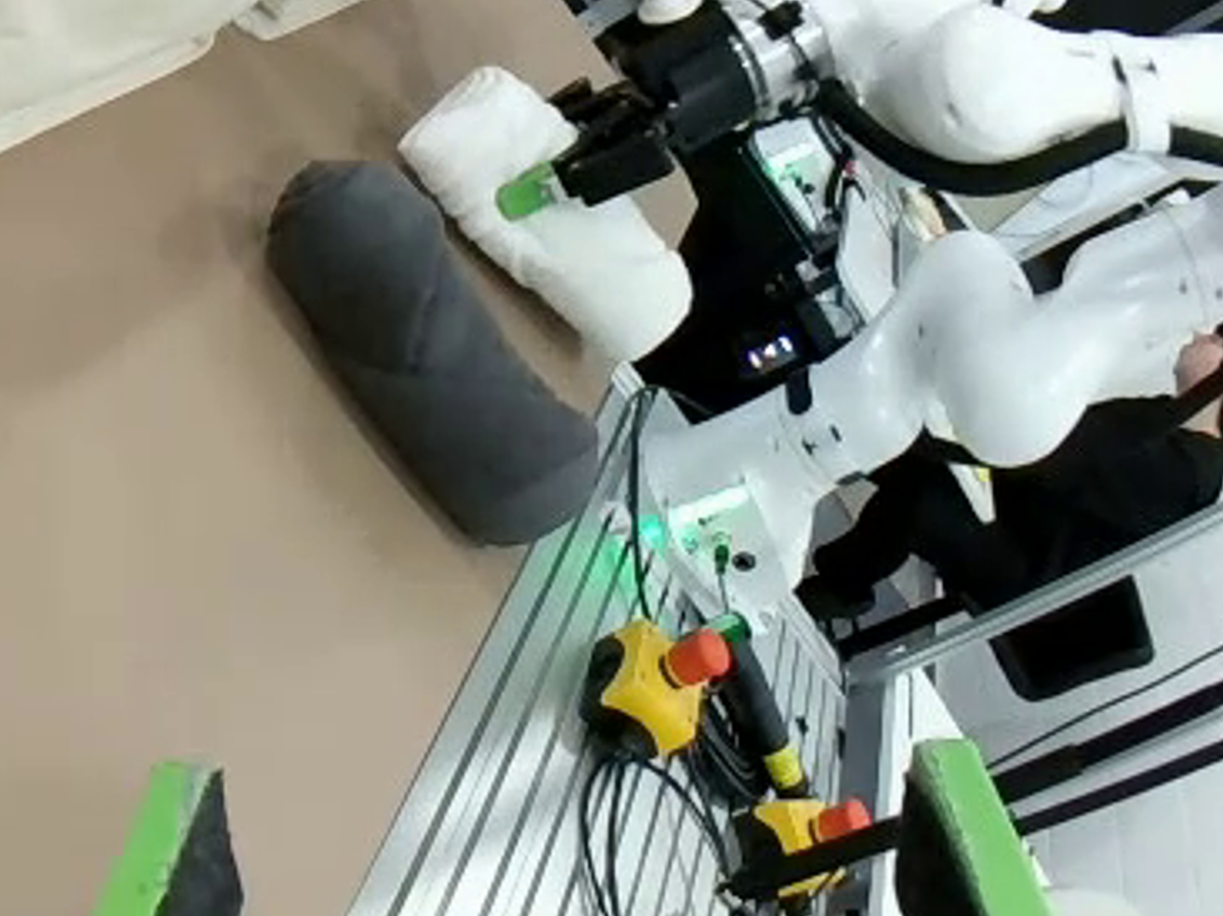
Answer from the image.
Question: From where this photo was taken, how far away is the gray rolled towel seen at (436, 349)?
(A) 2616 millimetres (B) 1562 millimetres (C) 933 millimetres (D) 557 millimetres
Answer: D

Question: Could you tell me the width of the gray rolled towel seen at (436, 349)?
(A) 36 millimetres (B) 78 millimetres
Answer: B

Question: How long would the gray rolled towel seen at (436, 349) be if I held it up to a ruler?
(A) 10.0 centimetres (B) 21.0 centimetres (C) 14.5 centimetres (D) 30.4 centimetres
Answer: B

